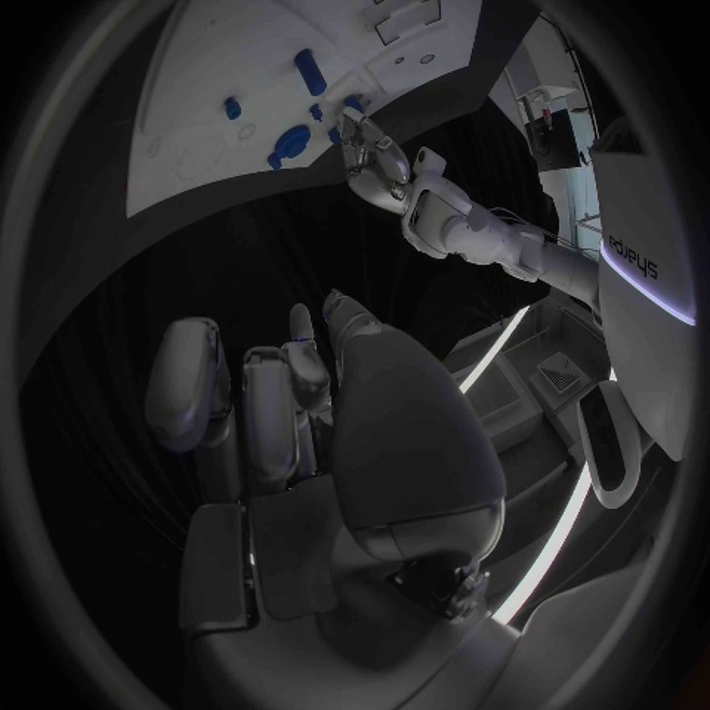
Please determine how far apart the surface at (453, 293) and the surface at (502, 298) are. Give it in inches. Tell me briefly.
17.0 inches or so.
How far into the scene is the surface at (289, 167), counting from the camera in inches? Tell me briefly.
It's 13.2 inches away.
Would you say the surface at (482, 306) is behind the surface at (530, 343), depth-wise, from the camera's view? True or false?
false
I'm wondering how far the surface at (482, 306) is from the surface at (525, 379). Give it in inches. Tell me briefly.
About 67.2 inches.
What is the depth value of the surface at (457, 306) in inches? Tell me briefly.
46.4 inches, roughly.
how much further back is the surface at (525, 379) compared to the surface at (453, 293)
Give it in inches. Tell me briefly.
34.7 inches behind.
